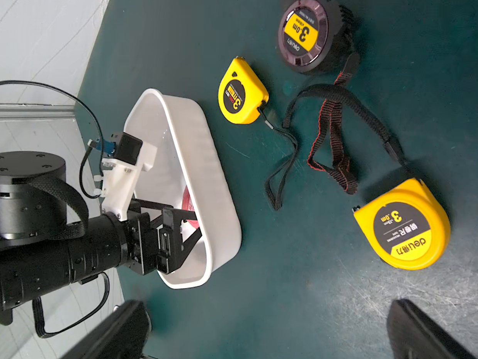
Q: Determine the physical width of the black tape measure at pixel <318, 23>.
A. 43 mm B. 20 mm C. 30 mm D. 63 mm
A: D.
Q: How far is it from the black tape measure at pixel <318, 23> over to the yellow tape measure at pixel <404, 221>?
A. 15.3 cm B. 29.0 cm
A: A.
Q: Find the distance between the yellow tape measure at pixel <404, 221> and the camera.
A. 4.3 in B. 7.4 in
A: B.
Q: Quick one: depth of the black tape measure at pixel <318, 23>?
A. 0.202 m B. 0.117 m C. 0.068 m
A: A.
